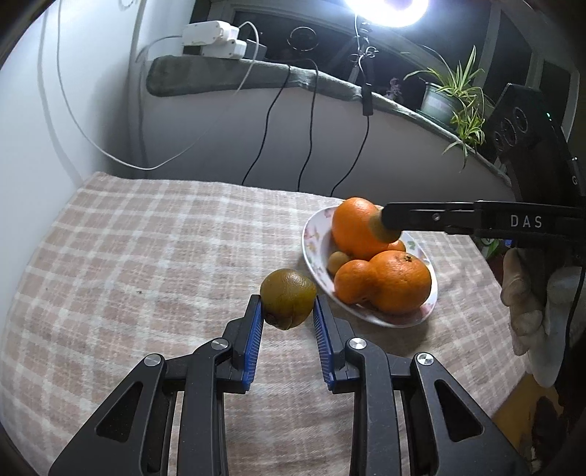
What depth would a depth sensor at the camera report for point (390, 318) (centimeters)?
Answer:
18.9cm
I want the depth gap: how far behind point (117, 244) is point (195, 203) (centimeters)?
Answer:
8.0cm
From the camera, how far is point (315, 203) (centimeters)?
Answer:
35.1cm
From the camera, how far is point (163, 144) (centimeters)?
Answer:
40.2cm
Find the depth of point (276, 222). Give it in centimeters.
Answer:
29.4cm
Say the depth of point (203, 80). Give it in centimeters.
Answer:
31.9cm
